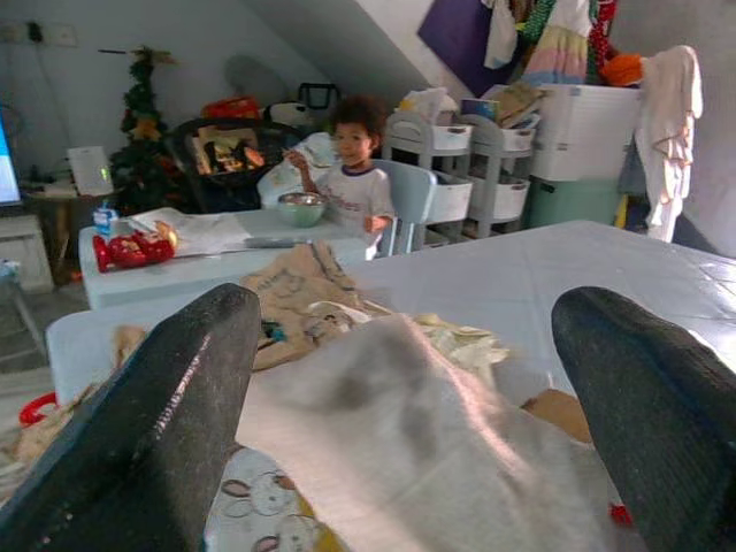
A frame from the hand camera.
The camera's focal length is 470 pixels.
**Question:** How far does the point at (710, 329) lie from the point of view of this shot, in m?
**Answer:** About 0.441m

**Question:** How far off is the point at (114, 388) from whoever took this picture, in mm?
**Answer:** About 63mm

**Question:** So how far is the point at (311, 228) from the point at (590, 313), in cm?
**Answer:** About 137.5cm

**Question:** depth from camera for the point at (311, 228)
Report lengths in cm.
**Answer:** About 144.2cm

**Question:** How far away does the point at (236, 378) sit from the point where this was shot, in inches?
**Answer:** About 3.4in

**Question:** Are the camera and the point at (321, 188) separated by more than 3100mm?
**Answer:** No

